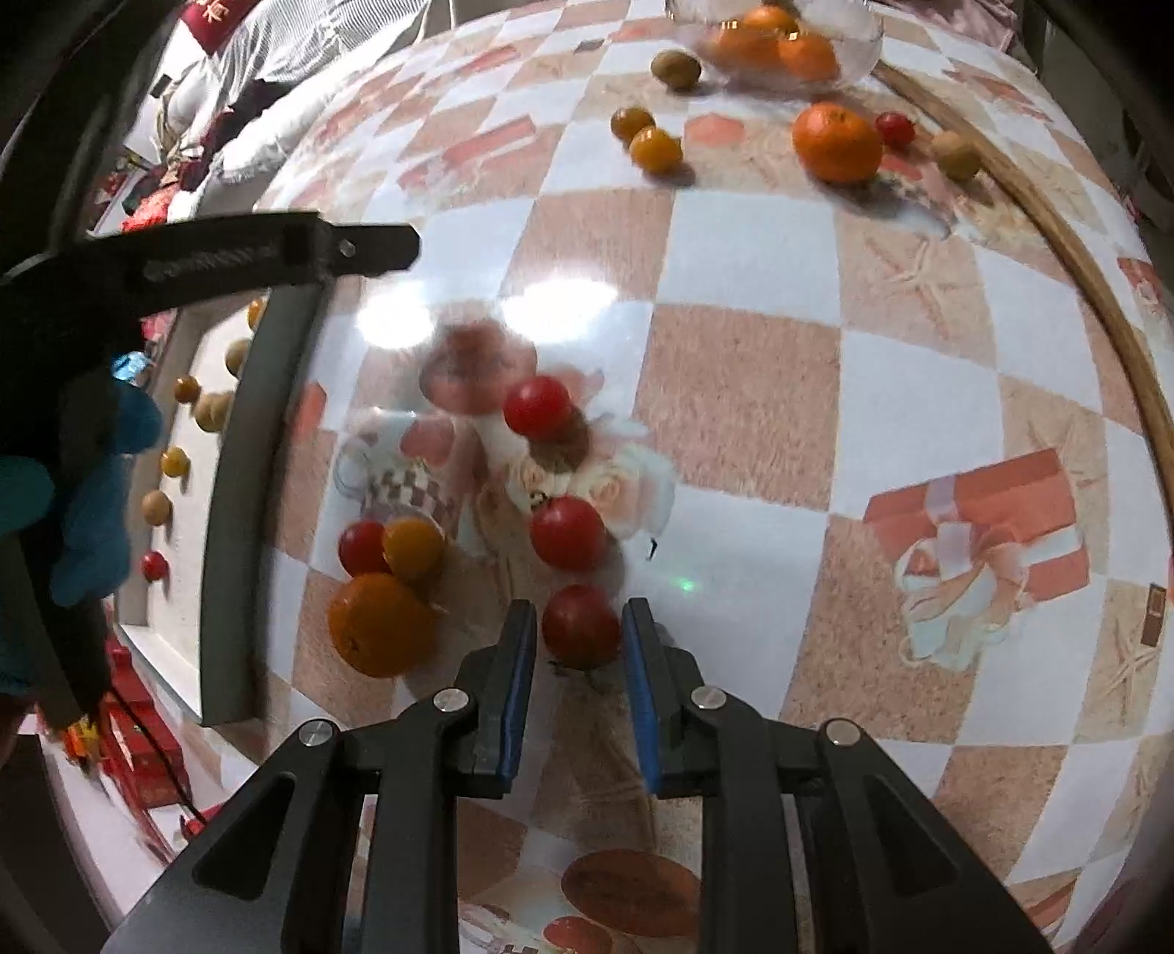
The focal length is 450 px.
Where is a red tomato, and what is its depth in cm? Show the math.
Position in the image: (580, 624)
Endpoints: (560, 590), (600, 665)
Size in the image = √((600 − 560)² + (665 − 590)²) = 85 px
Actual size ≈ 2.4 cm
Depth = focal length × actual size ÷ size in the image = 450 × 2.4 ÷ 85 = 12.7 cm
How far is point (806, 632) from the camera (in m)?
0.11
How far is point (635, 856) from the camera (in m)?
0.11
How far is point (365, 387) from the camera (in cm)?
18.4
